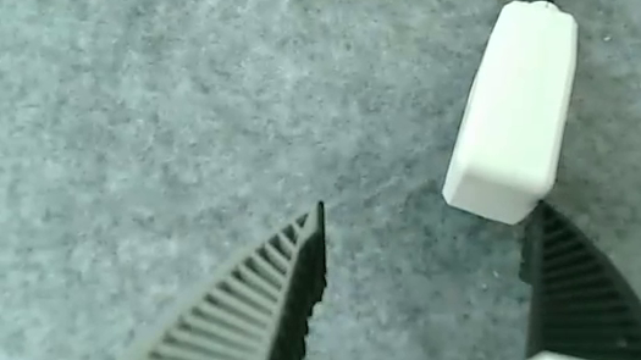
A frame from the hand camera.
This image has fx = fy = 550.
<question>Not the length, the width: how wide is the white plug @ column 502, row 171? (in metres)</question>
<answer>0.023 m.</answer>
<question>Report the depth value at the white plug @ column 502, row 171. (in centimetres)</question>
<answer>12.1 cm.</answer>
